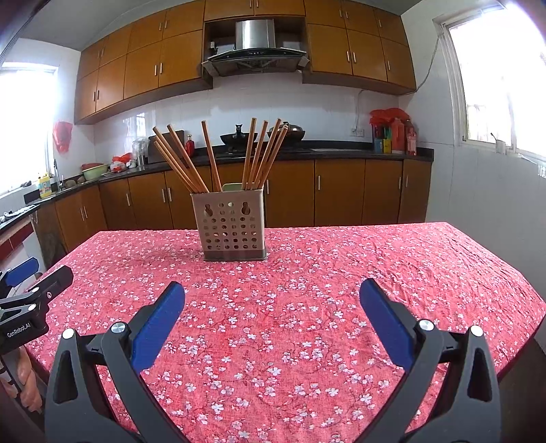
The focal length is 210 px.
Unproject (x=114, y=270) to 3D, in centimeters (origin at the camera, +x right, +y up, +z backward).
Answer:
(-35.2, -10.9, -36.4)

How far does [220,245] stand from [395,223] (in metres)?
1.784

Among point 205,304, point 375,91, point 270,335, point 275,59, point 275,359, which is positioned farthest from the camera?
point 375,91

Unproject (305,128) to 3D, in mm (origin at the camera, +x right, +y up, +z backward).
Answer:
(327, 914, -1916)

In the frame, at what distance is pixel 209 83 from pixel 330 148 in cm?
135.7

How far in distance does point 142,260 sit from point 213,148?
1733mm

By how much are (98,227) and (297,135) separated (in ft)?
6.423

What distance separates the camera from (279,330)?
0.247 m

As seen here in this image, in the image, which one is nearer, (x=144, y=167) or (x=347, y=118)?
(x=144, y=167)

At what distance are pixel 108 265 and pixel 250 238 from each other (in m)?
0.355

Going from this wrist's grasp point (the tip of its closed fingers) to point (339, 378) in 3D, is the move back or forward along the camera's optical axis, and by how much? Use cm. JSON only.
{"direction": "forward", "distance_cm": 4.3}

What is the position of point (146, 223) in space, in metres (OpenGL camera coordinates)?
(-1.091, -0.016, -1.589)

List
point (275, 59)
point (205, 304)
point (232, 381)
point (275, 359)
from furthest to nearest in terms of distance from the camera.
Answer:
1. point (275, 59)
2. point (205, 304)
3. point (275, 359)
4. point (232, 381)

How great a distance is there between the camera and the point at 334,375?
0.578 feet

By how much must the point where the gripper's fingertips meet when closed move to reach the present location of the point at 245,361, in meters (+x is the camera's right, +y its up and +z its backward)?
(-0.032, -0.124, -0.073)

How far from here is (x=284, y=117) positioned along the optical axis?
6.141ft

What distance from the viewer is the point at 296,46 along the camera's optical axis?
159.0 cm

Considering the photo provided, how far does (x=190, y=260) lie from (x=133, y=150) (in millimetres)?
2059

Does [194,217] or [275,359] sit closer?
[275,359]

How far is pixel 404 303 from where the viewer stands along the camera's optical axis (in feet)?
0.856

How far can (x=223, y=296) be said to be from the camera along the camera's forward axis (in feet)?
1.024

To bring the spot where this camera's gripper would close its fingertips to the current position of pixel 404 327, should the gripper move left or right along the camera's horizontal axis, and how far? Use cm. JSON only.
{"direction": "right", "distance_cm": 5.1}

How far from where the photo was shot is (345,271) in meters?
0.364

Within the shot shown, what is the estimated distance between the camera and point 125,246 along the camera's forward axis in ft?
1.549

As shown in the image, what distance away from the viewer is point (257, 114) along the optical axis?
1.853m

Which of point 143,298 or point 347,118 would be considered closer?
point 143,298

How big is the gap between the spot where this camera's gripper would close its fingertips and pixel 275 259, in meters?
0.290
